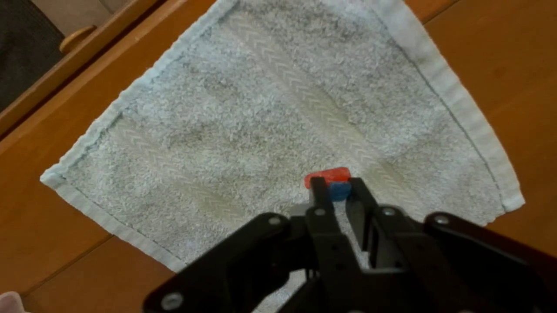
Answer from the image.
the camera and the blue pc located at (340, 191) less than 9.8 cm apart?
no
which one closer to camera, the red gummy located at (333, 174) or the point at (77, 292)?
red gummy located at (333, 174)
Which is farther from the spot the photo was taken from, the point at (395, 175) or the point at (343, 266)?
point at (395, 175)
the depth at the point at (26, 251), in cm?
22.3
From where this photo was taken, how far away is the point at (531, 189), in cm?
23.0
